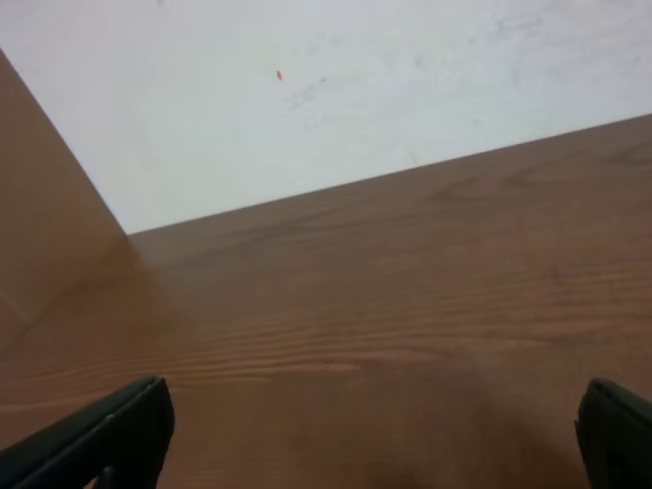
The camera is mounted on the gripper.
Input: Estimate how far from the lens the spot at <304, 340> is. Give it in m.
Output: 0.387
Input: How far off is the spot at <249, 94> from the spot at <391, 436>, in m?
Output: 0.480
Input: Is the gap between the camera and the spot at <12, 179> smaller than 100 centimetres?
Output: yes
